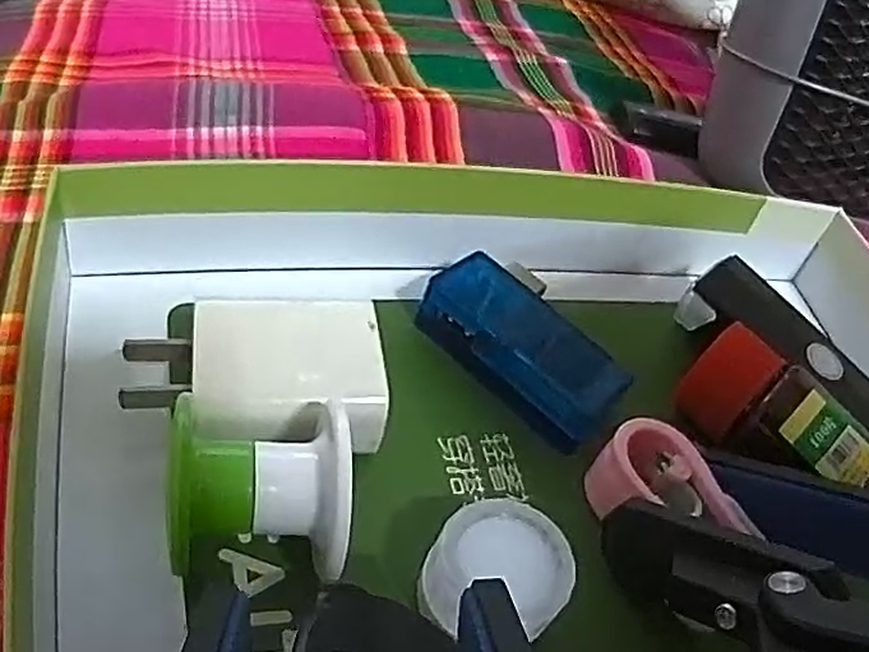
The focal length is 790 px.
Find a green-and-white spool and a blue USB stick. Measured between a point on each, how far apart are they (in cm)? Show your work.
Green-and-white spool: pixel (249, 480), depth ~ 13.4 cm
Blue USB stick: pixel (517, 352), depth ~ 17.8 cm
Offset in the image plane ~ 6.1 cm
Depth offset = 17.8 - 13.4 = 4.4 cm
Straight-line distance = sqrt(offset in the image plane**2 + depth offset**2) = sqrt(6.1**2 + 4.4**2) = 7.5 cm
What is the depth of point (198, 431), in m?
0.15
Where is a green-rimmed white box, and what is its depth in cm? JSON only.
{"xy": [351, 186], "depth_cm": 18.5}
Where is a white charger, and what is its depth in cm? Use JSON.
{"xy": [287, 352], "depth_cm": 15.8}
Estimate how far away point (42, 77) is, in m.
0.25
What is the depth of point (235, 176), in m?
0.18
